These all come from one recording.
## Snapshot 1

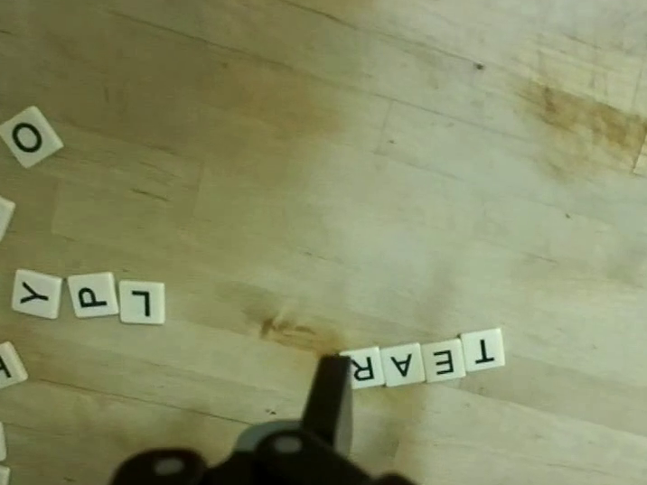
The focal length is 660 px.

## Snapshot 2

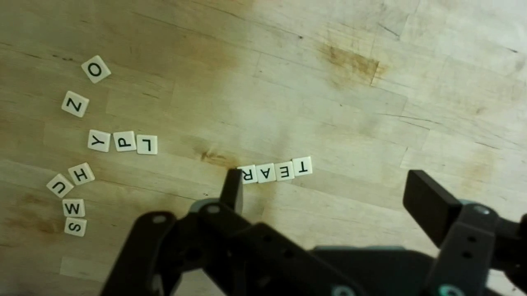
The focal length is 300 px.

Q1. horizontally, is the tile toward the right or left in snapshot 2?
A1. Left.

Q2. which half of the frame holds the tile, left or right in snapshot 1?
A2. Left.

